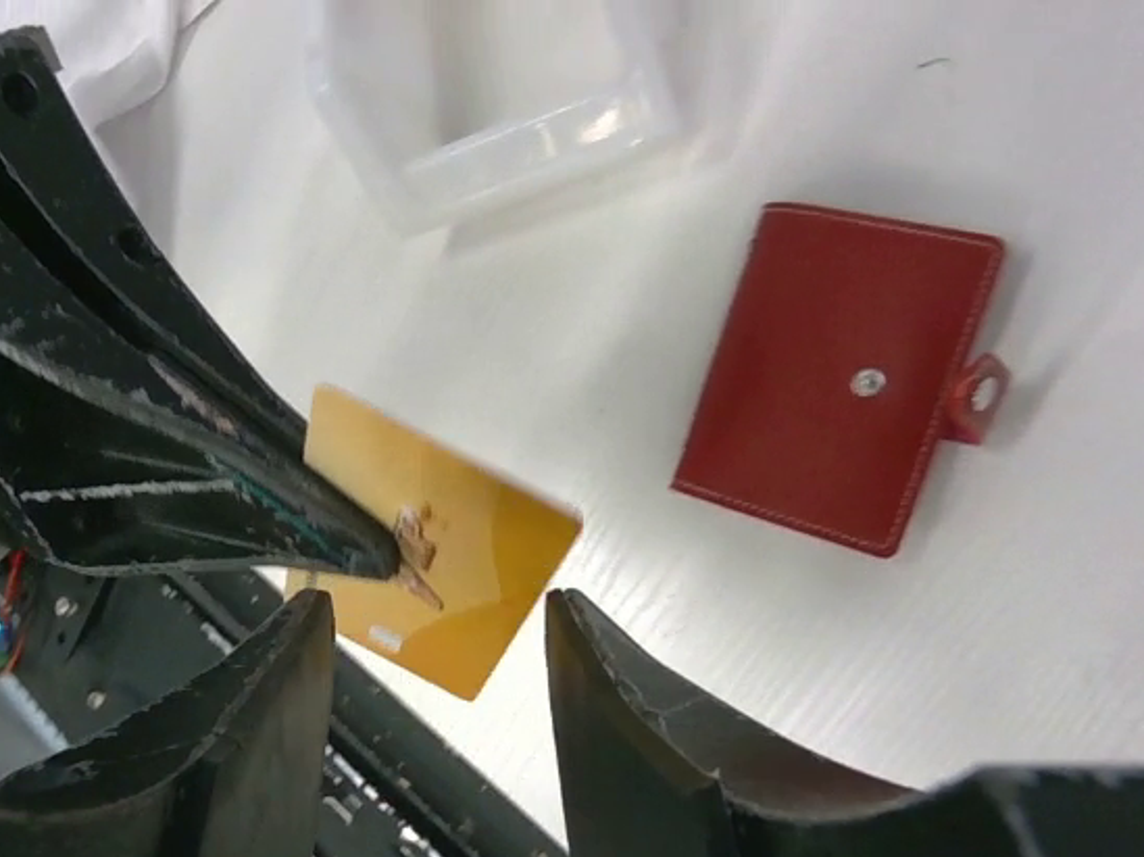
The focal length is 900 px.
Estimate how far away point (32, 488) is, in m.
0.189
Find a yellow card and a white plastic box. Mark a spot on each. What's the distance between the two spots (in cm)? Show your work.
Yellow card: at (484, 536), depth: about 17.1 cm
White plastic box: at (490, 99), depth: about 38.1 cm
Difference across the image: about 17.8 cm
Depth difference = 38.1 - 17.1 = 21.0 cm
Straight-line distance = sqrt(difference across the image^2 + depth difference^2) = sqrt(17.8^2 + 21.0^2) = 27.5 cm
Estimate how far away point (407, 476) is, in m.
0.168
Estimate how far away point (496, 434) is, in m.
0.373
